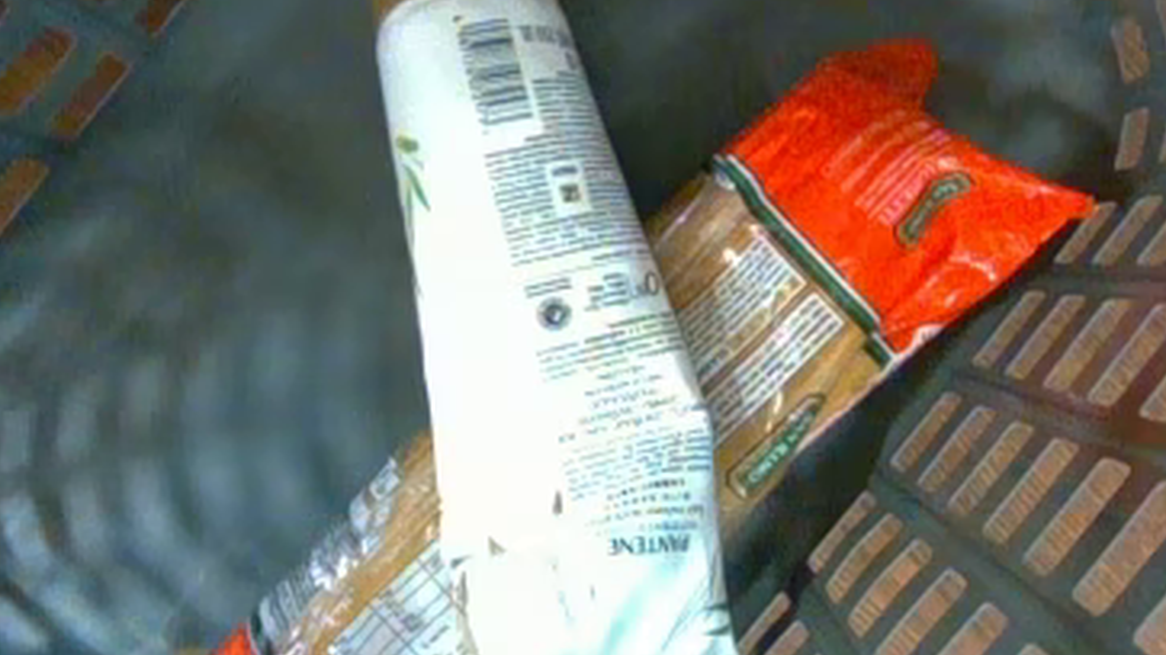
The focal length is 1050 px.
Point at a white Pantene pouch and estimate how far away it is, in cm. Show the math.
Position in the image: (573, 431)
Edges: (421, 330), (666, 297)
Apparent size = sqrt((666 - 421)^2 + (330 - 297)^2) = 247 px
Real size: about 6.1 cm
Distance = focal length * real size / apparent size = 1050 * 6.1 / 247 = 25.9 cm
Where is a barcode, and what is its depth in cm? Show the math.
Position in the image: (502, 101)
Edges: (480, 24), (507, 120)
Apparent size = sqrt((507 - 480)^2 + (120 - 24)^2) = 100 px
Real size: about 2.5 cm
Distance = focal length * real size / apparent size = 1050 * 2.5 / 100 = 26.2 cm
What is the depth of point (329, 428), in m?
0.314
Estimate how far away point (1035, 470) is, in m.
0.218
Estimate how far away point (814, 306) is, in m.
0.263
